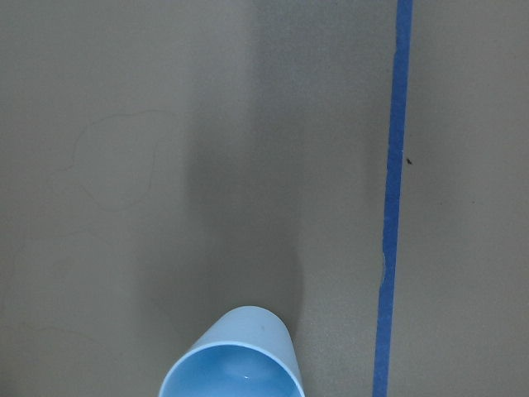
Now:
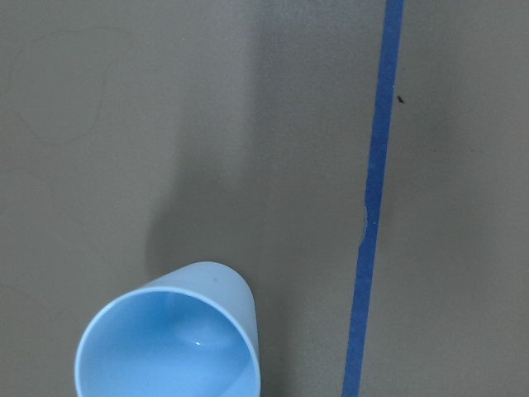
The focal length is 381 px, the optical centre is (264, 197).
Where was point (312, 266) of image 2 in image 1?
[339, 306]
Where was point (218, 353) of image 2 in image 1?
[262, 385]
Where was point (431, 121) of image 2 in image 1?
[436, 179]
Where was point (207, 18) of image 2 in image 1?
[240, 100]
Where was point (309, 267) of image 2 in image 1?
[337, 307]
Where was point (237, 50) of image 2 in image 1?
[267, 125]
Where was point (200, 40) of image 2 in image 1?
[235, 119]
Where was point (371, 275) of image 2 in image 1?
[391, 312]
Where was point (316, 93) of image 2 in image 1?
[336, 159]
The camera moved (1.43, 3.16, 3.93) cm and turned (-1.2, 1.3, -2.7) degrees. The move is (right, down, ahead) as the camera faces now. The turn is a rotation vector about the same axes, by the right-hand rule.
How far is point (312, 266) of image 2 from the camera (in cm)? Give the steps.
Same point in image 1: (339, 306)
Lens distortion: small
With the camera's turn undone = (339, 306) rotated by (1.2, -1.3, 2.7) degrees = (325, 300)
Disparity in y = 300 - 266 = 34 px
Pixels from centre = 300 - 197 = 103 px
Depth = (focal length * move down - pixels from centre * move ahead) / disparity = (381 * 3.16 - 103 * 3.93) / 34 = (1203.96 - 404.79) / 34 = 799.17 / 34 = 23.5 cm
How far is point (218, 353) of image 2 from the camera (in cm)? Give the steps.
Same point in image 1: (262, 385)
Lens distortion: small
With the camera's turn undone = (262, 385) rotated by (1.2, -1.3, 2.7) degrees = (245, 375)
Disparity in x = 245 - 218 = 27 px
Pixels from centre = 245 - 264 = -19 px
Depth = (focal length * move right - pixels from centre * move ahead) / disparity = (381 * 1.43 - (-19) * 3.93) / 27 = (544.83 - (-74.67)) / 27 = 619.5 / 27 = 22.9 cm
